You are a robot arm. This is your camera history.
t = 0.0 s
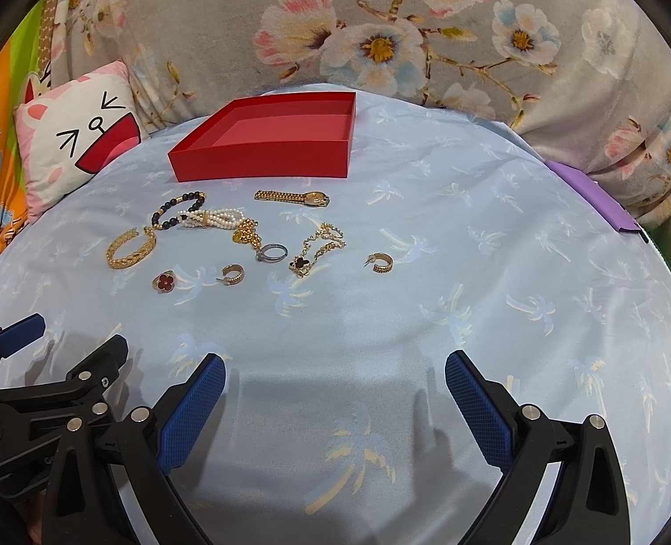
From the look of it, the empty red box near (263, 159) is 29.6 cm from the camera.
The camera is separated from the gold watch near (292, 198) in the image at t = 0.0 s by 27.0 cm.
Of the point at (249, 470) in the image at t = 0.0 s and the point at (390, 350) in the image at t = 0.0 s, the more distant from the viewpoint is the point at (390, 350) in the image at t = 0.0 s.
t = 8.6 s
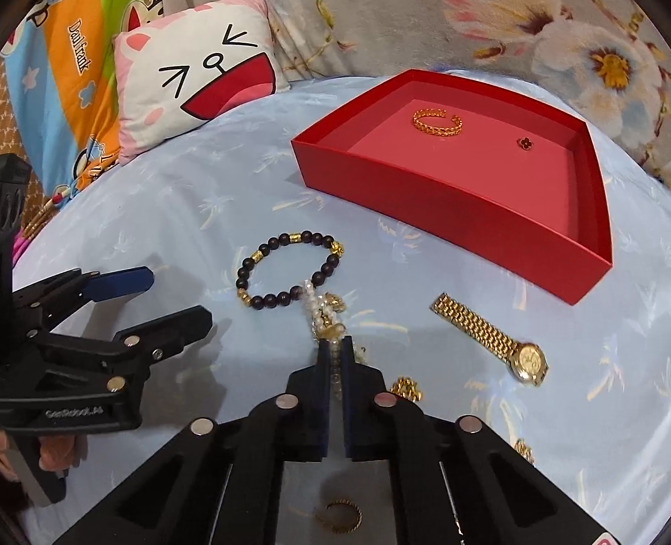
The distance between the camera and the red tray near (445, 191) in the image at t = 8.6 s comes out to 14.6 cm.
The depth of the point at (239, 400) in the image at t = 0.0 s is 12.6 cm.
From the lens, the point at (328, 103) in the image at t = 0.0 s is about 43.8 cm away.
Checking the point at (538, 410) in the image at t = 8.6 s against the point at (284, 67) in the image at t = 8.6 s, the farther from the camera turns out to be the point at (284, 67) in the image at t = 8.6 s.
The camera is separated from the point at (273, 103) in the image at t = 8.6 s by 37.6 cm.
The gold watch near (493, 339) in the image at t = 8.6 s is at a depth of 12.7 cm.
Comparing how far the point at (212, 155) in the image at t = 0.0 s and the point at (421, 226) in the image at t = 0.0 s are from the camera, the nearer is the point at (421, 226) in the image at t = 0.0 s.
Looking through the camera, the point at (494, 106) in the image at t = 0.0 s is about 44.8 cm away.
